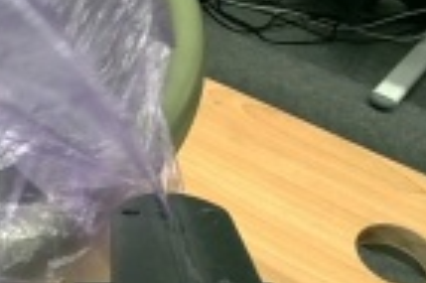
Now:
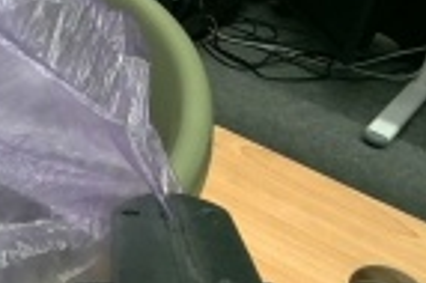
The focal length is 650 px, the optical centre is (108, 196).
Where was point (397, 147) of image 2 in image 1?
[404, 110]
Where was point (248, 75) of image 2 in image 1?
[252, 39]
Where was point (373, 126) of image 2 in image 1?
[380, 89]
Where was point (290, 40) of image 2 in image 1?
[294, 2]
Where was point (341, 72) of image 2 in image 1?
[346, 34]
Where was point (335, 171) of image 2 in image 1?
[341, 135]
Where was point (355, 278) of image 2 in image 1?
[362, 237]
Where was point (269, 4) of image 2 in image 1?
out of view
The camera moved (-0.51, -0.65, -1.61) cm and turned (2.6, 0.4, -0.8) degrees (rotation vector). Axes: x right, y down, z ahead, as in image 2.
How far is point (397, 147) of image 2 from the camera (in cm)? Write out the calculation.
In image 1: (404, 110)
Lens distortion: small
Without the rotation = (404, 110) rotated by (-2.6, -0.4, 0.8) degrees = (398, 144)
Shift in y = 144 − 147 = -3 px, too small to triangulate
Depth by eye ≈ 166.0 cm
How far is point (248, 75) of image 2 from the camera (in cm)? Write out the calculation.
In image 1: (252, 39)
Lens distortion: small
Without the rotation = (252, 39) rotated by (-2.6, -0.4, 0.8) degrees = (248, 72)
Shift in y = 72 − 75 = -3 px, too small to triangulate
Depth by eye ≈ 187.3 cm
